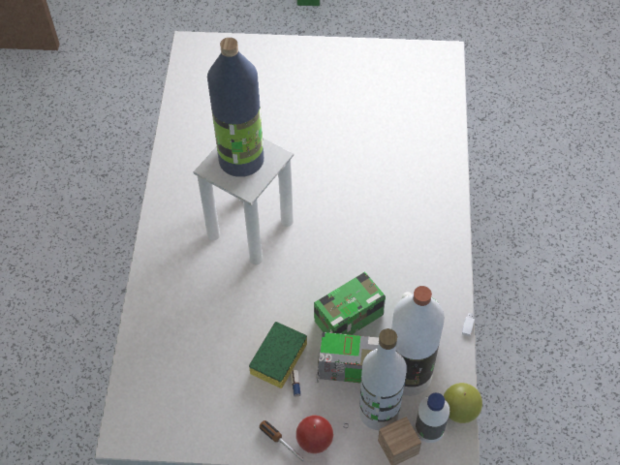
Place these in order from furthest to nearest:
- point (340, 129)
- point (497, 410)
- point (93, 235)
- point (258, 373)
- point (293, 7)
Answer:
point (293, 7) → point (93, 235) → point (497, 410) → point (340, 129) → point (258, 373)

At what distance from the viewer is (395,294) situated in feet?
6.528

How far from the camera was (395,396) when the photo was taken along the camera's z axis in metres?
1.719

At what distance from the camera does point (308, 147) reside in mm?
2201

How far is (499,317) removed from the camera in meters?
2.816

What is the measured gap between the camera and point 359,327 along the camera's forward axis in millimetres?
1939

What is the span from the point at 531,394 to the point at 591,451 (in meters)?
0.213

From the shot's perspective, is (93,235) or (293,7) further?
(293,7)

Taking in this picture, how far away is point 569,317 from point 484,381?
12.85 inches

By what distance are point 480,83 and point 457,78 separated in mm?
1032

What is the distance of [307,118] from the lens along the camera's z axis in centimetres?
224.8

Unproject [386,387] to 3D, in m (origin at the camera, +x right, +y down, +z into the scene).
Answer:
(0.129, 0.262, 1.673)

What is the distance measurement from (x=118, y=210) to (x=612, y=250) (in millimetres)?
1498

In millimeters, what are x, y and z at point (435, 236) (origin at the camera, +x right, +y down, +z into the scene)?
(263, 9, 2066)

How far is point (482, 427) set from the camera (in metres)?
2.631

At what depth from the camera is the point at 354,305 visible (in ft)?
6.198

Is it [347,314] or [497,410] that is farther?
[497,410]
